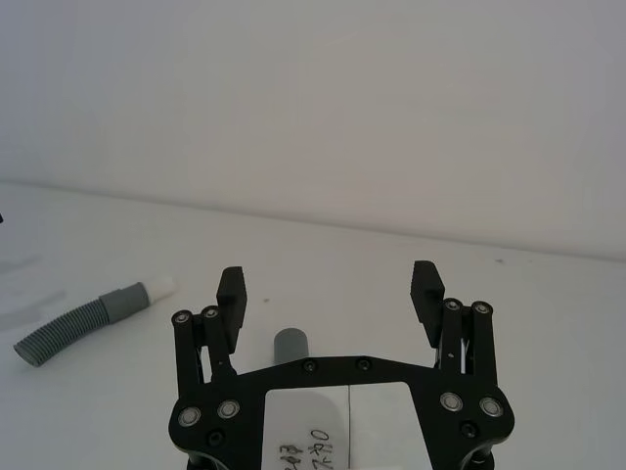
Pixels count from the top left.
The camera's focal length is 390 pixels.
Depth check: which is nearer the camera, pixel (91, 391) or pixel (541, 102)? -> Pixel (91, 391) is the nearer one.
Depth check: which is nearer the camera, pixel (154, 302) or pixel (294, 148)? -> Pixel (154, 302) is the nearer one.
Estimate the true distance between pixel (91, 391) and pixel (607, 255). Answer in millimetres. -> That's roughly 547 millimetres.
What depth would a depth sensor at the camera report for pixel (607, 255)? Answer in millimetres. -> It's roughly 451 millimetres from the lens.
